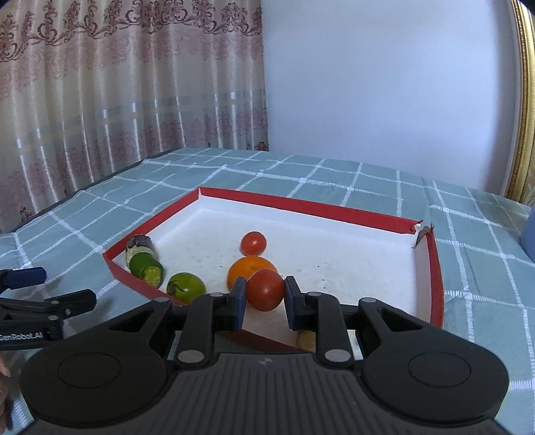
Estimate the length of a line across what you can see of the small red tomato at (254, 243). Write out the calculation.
Real size: about 2.8 cm
Edges: (240, 243), (266, 243)
Size in the image = 266 - 240 = 26 px
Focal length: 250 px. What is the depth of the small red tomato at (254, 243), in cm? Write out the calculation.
Distance from the camera = focal length * real size / size in the image = 250 * 2.8 / 26 = 26.9 cm
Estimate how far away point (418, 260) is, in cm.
23.7
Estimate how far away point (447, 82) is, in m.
0.631
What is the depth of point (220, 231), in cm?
32.1
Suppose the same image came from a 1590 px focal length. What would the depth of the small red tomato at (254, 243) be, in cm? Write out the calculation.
Distance from the camera = focal length * real size / size in the image = 1590 * 2.8 / 26 = 171.2 cm
